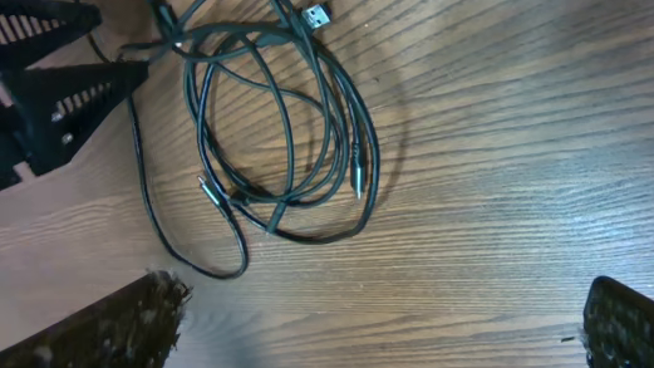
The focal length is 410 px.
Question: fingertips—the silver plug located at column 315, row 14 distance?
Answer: 0.178 m.

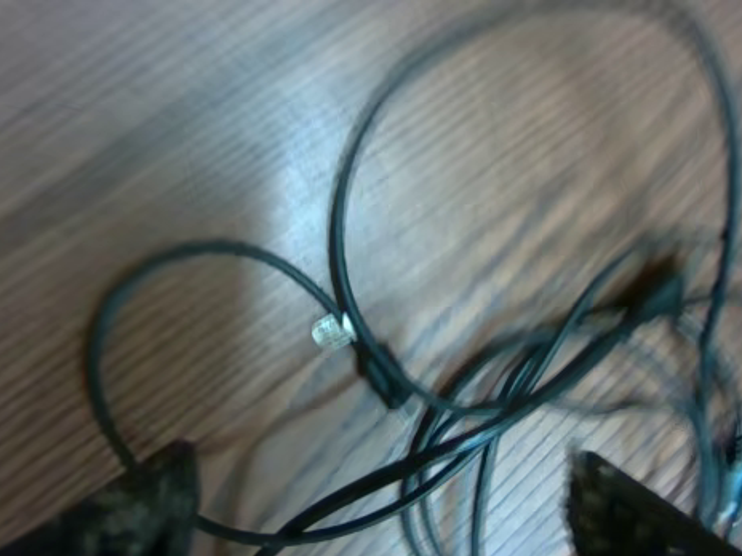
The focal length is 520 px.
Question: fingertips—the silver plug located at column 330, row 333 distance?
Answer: 0.085 m.

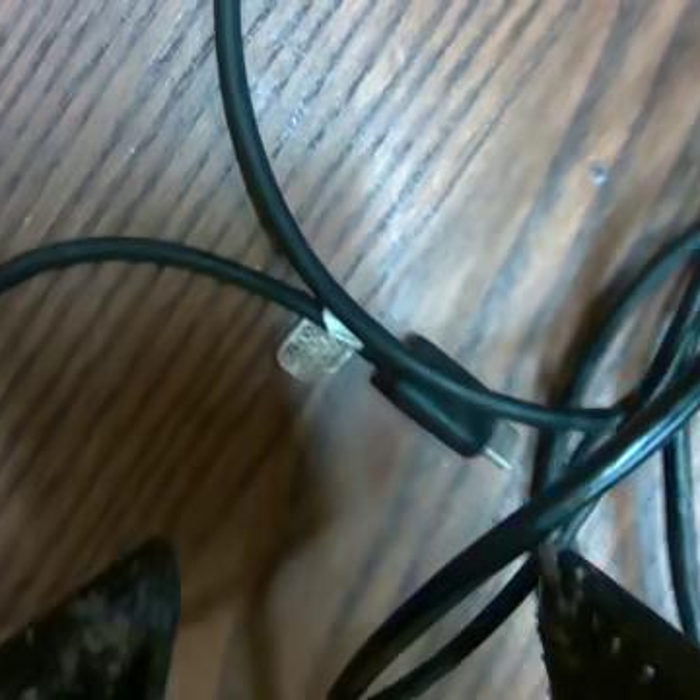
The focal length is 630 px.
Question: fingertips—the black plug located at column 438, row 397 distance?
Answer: 0.034 m.

